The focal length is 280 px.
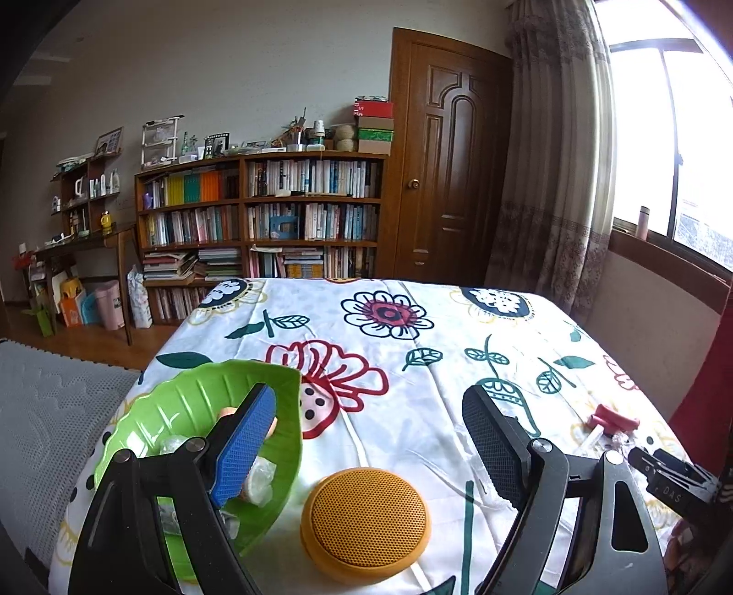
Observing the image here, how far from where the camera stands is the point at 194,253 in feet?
5.042

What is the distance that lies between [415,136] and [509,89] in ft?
2.814

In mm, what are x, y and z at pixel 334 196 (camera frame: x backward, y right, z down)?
(-1481, -186, -634)

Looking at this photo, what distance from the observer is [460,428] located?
0.265 meters

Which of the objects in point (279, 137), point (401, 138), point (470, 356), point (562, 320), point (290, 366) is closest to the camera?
point (290, 366)

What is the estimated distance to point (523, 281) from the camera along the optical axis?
59.36 inches

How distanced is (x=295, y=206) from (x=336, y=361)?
1384 mm

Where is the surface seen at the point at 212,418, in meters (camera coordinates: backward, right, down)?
(-0.240, -0.157, 0.111)

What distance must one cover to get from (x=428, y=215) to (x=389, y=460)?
1751 millimetres

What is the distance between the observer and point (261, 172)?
1396 mm

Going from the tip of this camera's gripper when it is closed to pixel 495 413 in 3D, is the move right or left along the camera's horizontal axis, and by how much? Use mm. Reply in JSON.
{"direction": "right", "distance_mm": 46}

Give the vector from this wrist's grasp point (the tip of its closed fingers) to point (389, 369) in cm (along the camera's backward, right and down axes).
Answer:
(-21.4, 2.7, 3.9)

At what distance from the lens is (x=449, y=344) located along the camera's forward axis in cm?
40.4

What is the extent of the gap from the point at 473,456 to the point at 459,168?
1.856 meters

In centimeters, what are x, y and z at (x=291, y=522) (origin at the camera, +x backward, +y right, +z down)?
(-16.5, -5.8, 16.3)

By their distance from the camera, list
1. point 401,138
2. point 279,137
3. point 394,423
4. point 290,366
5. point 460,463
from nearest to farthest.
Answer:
1. point 460,463
2. point 394,423
3. point 290,366
4. point 279,137
5. point 401,138

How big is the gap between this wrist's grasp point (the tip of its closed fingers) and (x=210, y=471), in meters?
0.083

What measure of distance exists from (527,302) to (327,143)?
4.678 ft

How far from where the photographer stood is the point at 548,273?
134.3 cm

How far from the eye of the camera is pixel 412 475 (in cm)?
21.7

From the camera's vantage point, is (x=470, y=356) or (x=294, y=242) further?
(x=294, y=242)

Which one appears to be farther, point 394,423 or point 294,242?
point 294,242

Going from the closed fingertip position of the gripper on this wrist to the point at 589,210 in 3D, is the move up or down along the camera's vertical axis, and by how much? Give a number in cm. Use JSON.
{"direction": "up", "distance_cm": 50.8}

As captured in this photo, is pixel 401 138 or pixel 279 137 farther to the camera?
pixel 401 138

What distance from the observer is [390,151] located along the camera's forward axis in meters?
1.405

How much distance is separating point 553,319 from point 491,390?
1.037ft

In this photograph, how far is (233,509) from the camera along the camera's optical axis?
160mm
